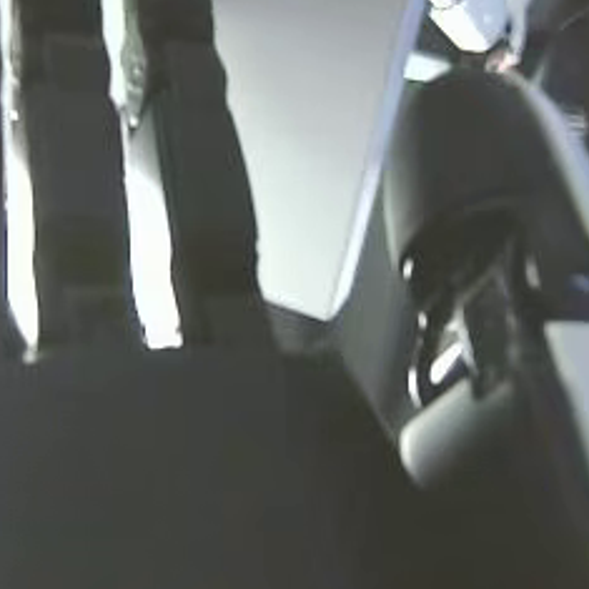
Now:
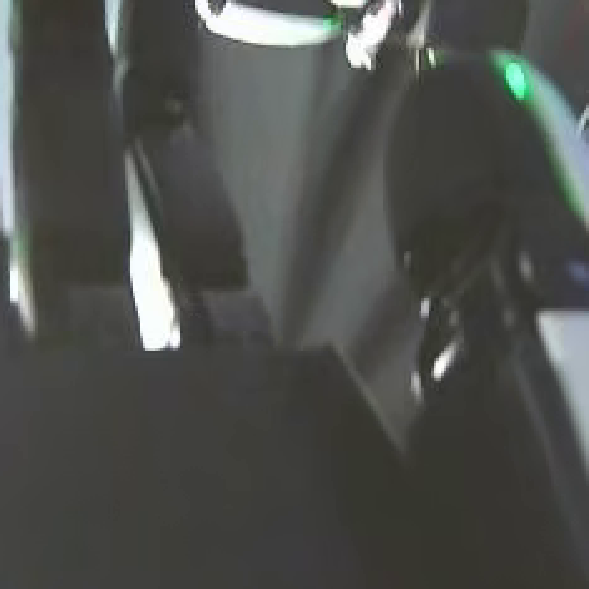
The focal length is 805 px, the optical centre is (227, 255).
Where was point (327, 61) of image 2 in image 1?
hidden
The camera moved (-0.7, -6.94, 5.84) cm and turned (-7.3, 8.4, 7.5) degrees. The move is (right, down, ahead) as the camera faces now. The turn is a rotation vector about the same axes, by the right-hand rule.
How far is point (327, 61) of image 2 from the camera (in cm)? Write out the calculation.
In image 1: hidden, so can't triangulate
Estimated depth ≈ 83.1 cm
